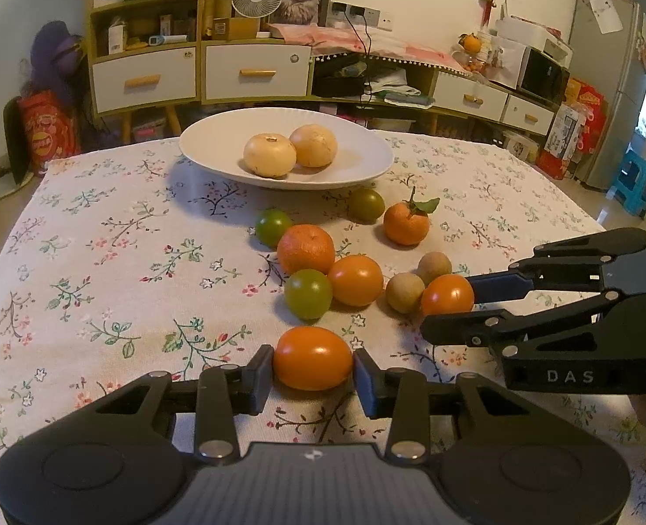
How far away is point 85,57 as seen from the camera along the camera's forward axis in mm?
712

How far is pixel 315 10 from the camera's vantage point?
1053 millimetres

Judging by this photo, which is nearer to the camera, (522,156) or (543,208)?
(543,208)

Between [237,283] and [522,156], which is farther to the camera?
[522,156]

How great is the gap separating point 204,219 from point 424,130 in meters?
1.432

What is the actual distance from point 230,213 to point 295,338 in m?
0.160

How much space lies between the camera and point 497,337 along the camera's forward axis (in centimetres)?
12.9

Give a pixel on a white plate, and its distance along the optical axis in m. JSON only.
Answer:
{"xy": [218, 130], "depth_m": 0.326}

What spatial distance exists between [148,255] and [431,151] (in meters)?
0.403

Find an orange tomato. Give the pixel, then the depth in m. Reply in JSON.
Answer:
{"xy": [312, 358], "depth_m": 0.135}

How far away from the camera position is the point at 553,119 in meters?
1.445

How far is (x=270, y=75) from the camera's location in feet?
3.211

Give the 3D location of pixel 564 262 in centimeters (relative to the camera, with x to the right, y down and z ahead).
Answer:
(13.9, -0.2, 14.9)

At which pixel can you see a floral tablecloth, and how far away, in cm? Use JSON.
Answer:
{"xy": [104, 250], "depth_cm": 20.8}

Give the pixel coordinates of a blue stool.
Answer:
[636, 181]

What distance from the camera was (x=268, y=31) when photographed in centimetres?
99.5

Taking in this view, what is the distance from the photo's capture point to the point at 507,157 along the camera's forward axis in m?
0.522

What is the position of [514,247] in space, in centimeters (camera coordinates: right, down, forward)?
(18.8, -1.6, 28.1)

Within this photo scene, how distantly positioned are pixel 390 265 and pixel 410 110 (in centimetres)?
126.0

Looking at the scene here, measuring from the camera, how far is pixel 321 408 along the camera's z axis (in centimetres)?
14.9
